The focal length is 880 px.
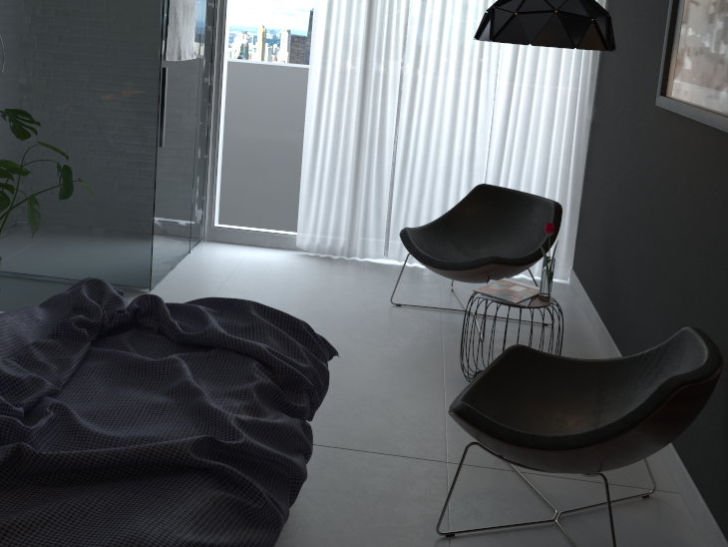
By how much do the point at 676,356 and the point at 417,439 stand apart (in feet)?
3.49

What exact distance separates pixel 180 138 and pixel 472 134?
1.88m

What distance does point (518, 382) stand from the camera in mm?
3328

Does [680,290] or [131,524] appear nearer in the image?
[131,524]

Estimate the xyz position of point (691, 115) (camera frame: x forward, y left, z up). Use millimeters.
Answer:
(3475, -1283, 621)

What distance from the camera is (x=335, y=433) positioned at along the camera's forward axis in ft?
11.8

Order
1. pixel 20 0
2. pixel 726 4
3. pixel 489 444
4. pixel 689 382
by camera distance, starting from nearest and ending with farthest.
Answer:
pixel 689 382, pixel 489 444, pixel 726 4, pixel 20 0

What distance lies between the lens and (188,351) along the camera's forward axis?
9.25 feet

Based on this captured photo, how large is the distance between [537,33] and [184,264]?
9.53 ft

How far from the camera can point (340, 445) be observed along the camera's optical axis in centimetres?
350

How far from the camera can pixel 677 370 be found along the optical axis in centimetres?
306

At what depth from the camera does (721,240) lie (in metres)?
3.17

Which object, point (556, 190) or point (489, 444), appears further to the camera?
point (556, 190)

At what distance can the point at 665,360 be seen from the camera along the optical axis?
3139 mm

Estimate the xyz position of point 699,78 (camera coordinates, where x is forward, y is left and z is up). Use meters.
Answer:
(3.50, -1.33, 0.77)

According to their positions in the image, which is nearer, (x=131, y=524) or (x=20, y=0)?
(x=131, y=524)

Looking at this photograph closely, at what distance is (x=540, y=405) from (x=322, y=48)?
321cm

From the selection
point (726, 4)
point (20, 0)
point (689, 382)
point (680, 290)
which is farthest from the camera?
point (20, 0)

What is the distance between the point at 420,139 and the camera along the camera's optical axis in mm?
5800

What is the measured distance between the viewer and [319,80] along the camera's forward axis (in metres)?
5.71

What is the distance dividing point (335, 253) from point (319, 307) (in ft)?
3.43

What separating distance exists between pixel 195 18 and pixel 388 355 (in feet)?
7.78

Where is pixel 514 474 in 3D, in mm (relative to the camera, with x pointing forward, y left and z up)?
(3426, -555, -741)
